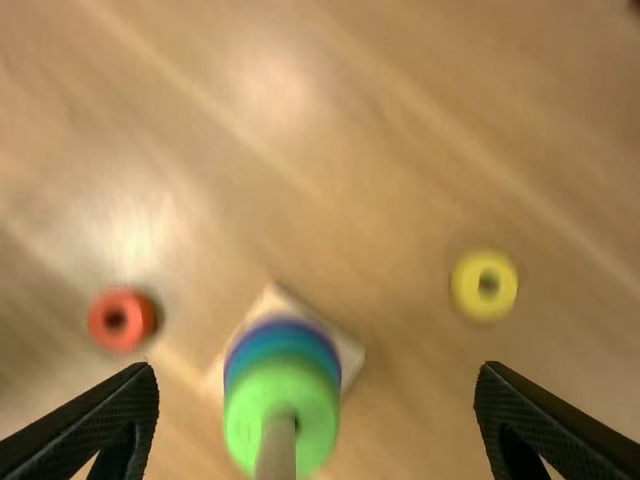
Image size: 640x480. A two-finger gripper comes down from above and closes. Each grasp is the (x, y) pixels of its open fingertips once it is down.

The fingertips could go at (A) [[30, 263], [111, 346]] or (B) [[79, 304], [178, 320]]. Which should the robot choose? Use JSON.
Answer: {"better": "B", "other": "finger_hits_object"}

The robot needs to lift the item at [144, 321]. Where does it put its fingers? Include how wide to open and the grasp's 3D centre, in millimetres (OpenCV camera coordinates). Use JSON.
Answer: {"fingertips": [[115, 276], [141, 359]], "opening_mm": 62, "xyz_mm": [-133, 55, 277]}

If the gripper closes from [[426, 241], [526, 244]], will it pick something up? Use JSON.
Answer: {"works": false, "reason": "slips"}

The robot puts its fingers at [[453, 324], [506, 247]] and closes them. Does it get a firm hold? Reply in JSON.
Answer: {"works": true}

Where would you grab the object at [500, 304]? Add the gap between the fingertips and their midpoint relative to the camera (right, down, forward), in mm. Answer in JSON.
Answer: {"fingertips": [[476, 326], [482, 239]], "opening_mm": 67, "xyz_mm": [126, 31, 295]}

